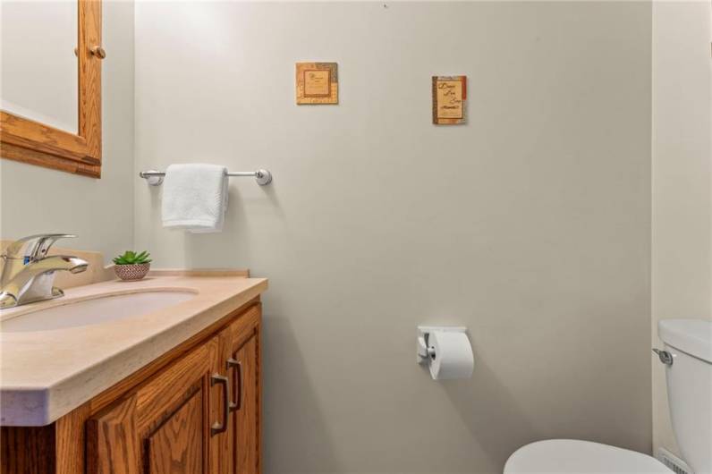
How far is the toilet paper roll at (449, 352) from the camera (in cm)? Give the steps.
Edges: (450, 330), (450, 379)
Actual span ~ 15.5 cm
Apparent span = 379 - 330 = 49 px
Focal length ~ 330 px
Depth = focal length * actual span / apparent span = 330 * 15.5 / 49 = 104.4 cm
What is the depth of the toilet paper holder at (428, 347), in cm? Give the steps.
Edges: (416, 333), (466, 333)
Actual span ~ 17.7 cm
Apparent span = 466 - 416 = 50 px
Depth = focal length * actual span / apparent span = 330 * 17.7 / 50 = 116.8 cm
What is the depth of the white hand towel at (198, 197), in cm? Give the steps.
Edges: (194, 163), (194, 231)
Actual span ~ 23.4 cm
Apparent span = 231 - 163 = 68 px
Depth = focal length * actual span / apparent span = 330 * 23.4 / 68 = 113.6 cm
